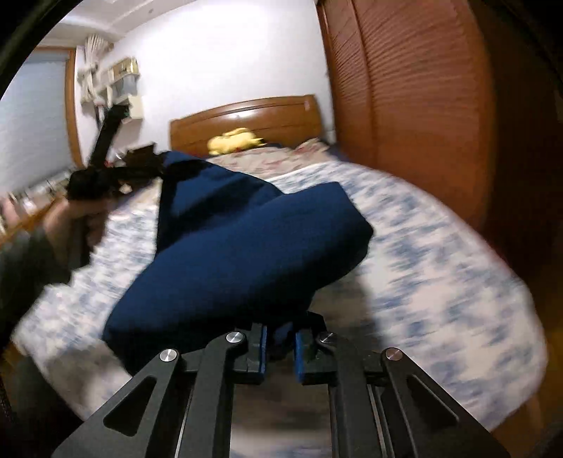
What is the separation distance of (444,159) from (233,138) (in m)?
1.60

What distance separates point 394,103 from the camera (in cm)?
50.6

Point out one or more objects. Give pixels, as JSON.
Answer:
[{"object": "bed", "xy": [440, 282]}, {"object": "folded navy blue garment", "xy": [239, 254]}]

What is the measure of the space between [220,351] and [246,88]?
219.6 cm

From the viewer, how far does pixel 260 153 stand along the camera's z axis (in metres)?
1.36

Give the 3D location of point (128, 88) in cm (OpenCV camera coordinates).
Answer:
(-159.0, -158.8, 141.6)

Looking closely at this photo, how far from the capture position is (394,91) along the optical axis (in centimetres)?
47.6

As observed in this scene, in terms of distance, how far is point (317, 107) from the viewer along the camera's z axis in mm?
1728

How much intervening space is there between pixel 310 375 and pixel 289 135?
198.8 cm

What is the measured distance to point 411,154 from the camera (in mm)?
502

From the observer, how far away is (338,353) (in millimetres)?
65

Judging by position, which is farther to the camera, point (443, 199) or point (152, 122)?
point (152, 122)

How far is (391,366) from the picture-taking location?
0.181 ft

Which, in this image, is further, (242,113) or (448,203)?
(242,113)

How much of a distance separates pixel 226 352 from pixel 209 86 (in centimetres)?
228.0

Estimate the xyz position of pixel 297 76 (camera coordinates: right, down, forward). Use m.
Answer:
(0.166, -1.547, 1.619)

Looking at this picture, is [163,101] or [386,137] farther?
[163,101]

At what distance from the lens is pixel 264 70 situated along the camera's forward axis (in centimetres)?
158.6
